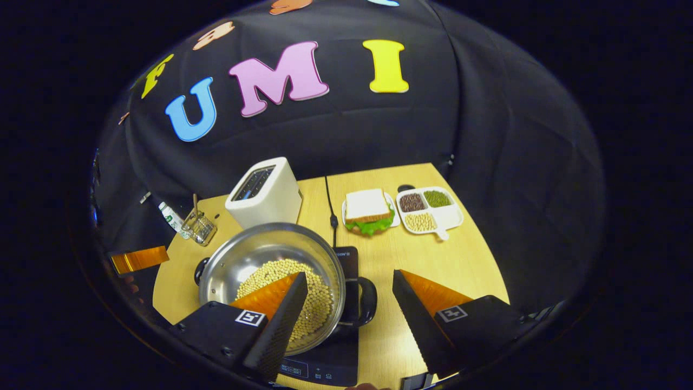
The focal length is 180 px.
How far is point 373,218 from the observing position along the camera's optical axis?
37.5 cm

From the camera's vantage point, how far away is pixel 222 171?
691 mm

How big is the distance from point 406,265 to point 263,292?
0.280m

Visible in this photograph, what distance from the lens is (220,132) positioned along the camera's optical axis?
56.2 centimetres

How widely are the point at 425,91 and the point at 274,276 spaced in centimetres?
86.3

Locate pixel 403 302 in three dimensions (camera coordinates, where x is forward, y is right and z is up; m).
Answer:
(0.103, 0.041, -0.087)

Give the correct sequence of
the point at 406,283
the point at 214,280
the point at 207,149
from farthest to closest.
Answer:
the point at 207,149 > the point at 214,280 > the point at 406,283

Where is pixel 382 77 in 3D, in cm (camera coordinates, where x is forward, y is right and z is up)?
(50.2, 13.4, 53.1)

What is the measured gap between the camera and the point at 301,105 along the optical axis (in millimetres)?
558

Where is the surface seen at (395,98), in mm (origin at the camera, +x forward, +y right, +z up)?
(568, 191, 456)

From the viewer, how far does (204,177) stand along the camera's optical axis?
688 mm

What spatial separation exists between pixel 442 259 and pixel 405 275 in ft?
0.750

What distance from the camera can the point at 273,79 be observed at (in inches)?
18.20

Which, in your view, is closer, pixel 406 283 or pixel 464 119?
pixel 406 283

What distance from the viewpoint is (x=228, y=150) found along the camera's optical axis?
0.627 meters

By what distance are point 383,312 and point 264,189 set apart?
1.188ft

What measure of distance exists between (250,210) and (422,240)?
14.60 inches

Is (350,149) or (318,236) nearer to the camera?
(318,236)

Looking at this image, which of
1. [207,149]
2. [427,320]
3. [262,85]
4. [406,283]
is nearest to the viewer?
[427,320]

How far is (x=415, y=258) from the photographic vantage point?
0.312 metres

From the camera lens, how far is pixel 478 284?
0.718 feet

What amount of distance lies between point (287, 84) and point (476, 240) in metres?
0.804

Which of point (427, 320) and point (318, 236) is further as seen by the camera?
point (318, 236)
